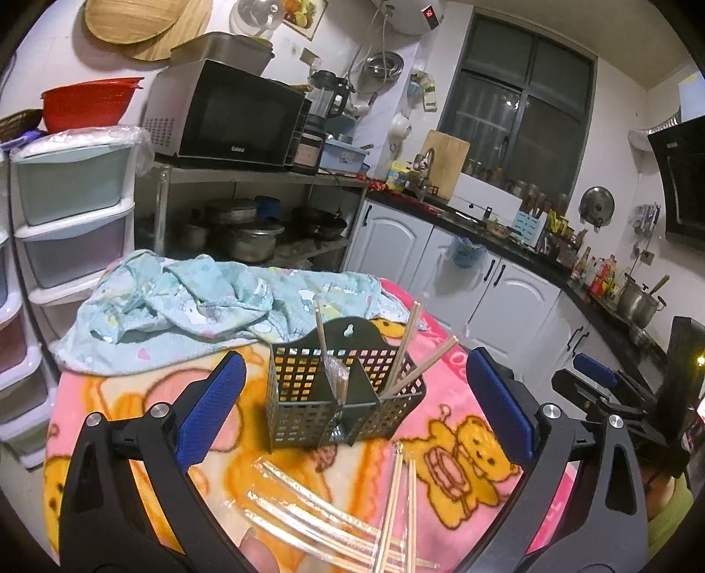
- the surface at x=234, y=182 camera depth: 110.9 cm.
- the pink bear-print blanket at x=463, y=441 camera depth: 35.9 cm.
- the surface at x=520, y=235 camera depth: 157.3 cm.
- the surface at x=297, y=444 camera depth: 28.6 cm.
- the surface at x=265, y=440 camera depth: 28.4 cm.
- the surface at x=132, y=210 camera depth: 47.7 cm.
